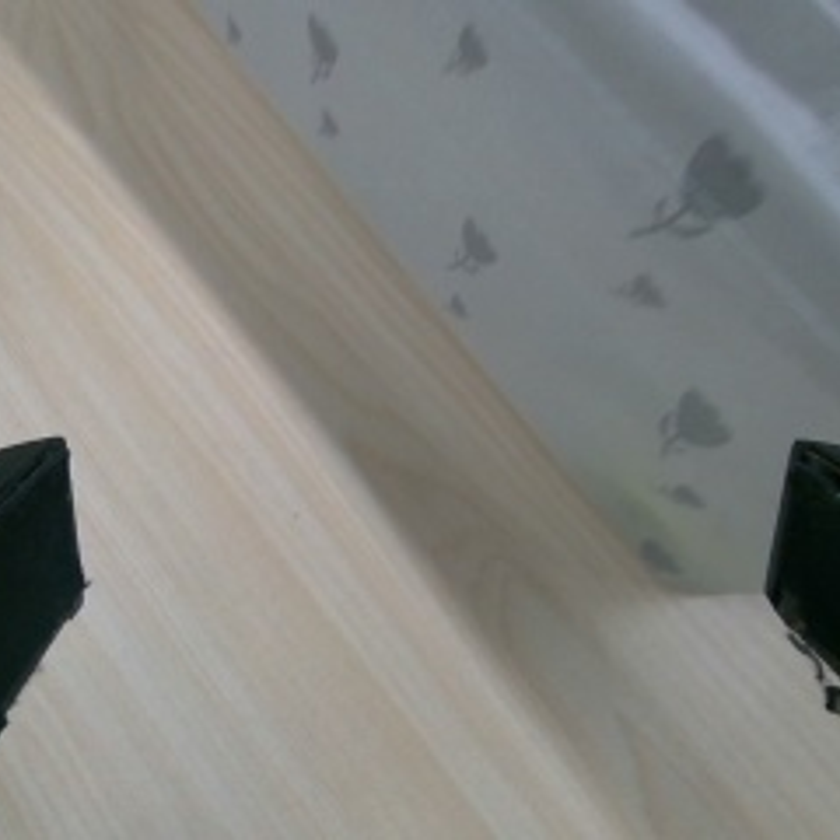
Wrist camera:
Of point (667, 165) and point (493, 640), point (493, 640) is lower.
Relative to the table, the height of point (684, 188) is 17.2 cm.
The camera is 32.6 cm above the table.
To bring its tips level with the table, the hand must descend 21.6 cm.
